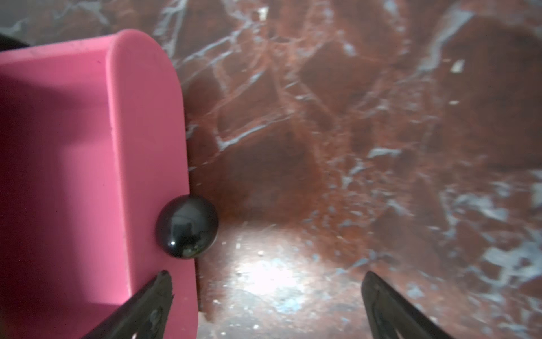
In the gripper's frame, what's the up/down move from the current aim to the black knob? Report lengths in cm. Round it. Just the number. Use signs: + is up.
3
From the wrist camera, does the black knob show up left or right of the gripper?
left
